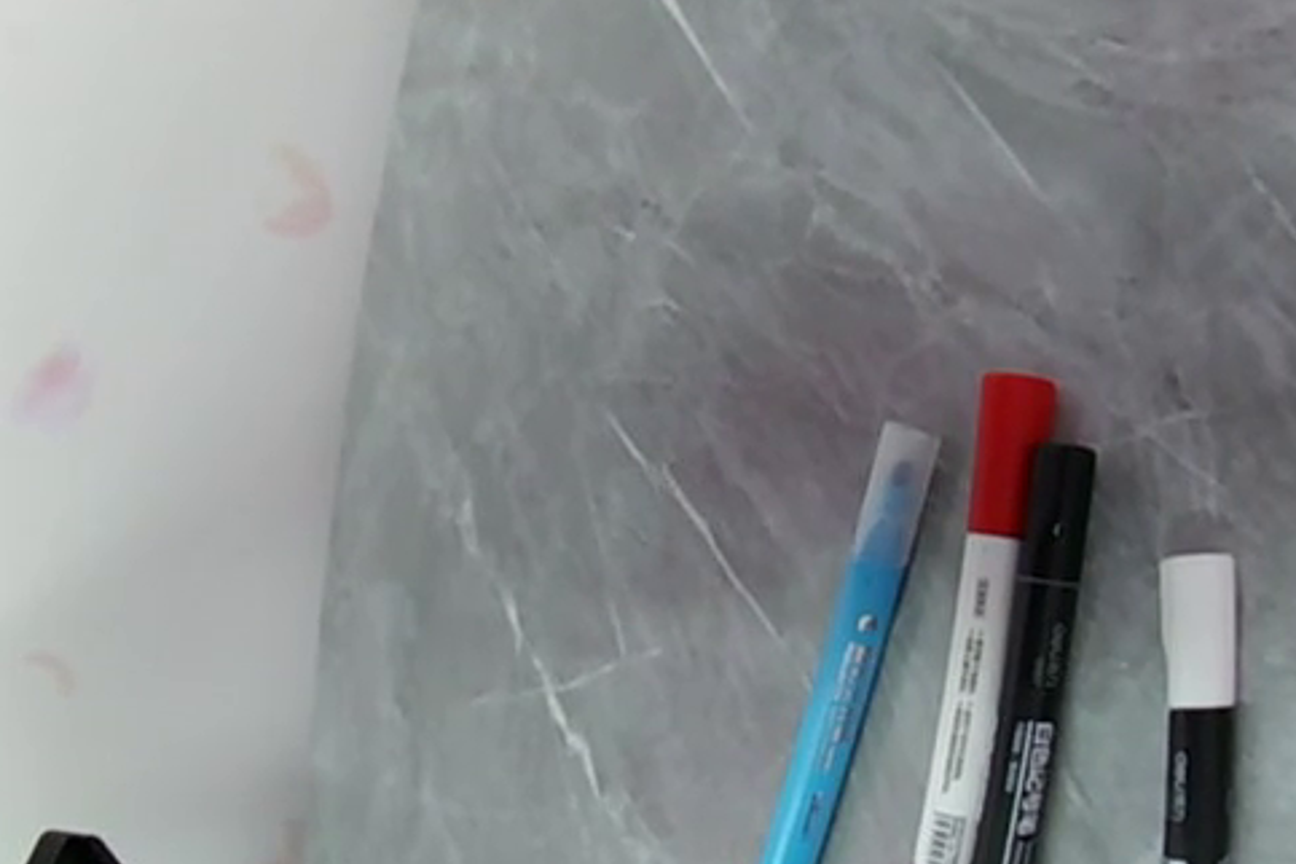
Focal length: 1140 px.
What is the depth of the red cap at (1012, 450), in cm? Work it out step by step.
Actual span: about 3.7 cm
Edge pixels: (1005, 534), (1020, 374)
Span in pixels = sqrt((1020 - 1005)^2 + (534 - 374)^2) = 161 px
Depth = focal length * actual span / span in pixels = 1140 * 3.7 / 161 = 26.2 cm
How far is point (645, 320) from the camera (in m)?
0.400
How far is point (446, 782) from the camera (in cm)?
48.4
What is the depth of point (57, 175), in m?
0.561
